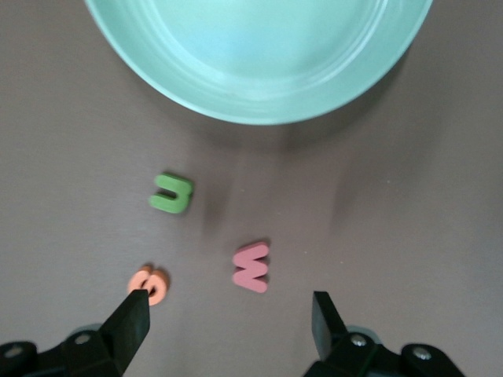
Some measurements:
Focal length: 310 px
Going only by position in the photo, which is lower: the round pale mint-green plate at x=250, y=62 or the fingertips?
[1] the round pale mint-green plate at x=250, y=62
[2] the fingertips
[2]
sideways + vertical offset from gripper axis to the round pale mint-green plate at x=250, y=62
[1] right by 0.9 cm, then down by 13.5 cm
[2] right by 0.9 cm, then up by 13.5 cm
[2]
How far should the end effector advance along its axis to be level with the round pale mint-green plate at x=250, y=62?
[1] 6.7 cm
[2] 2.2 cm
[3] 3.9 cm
[3]
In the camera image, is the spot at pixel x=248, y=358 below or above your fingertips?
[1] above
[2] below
[2]
